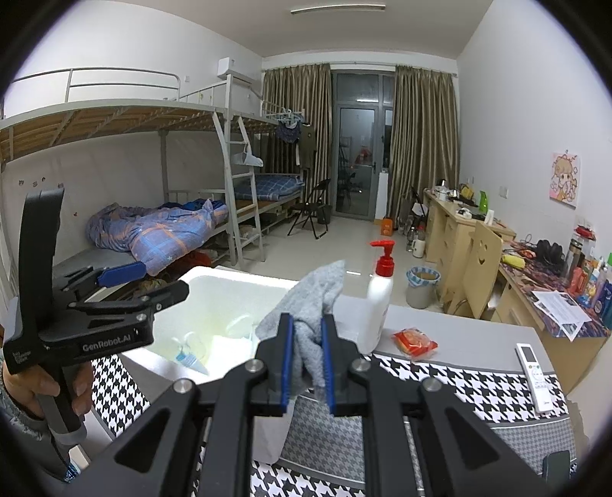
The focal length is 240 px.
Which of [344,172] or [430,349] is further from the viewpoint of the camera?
[344,172]

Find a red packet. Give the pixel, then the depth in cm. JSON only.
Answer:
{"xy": [415, 340], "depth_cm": 37.4}

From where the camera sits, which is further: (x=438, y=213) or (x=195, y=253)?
(x=438, y=213)

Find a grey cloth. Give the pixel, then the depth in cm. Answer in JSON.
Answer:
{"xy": [306, 298], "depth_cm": 13.7}

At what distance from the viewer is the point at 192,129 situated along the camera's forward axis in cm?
225.6

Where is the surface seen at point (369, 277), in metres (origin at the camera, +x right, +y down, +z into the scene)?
(0.592, 0.158, 2.144)

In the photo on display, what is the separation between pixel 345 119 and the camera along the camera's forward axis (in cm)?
336.8

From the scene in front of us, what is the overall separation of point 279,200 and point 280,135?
0.889 meters

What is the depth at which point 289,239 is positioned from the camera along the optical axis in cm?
299.9

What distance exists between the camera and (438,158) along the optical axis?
2.974 m

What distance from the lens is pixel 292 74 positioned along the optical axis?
3121 mm

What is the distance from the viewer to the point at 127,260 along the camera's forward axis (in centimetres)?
123.5

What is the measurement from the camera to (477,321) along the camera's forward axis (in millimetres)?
440

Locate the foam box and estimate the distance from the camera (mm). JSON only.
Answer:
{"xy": [214, 283], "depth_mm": 297}

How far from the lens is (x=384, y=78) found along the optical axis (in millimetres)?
2831

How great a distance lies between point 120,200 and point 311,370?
8.347ft

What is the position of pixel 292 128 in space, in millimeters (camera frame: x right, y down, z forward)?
(-182, -1674, 2644)

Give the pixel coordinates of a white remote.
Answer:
(535, 377)

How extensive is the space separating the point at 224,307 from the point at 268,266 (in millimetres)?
2019

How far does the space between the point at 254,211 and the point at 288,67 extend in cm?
304.3

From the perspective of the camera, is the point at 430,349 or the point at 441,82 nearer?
the point at 430,349
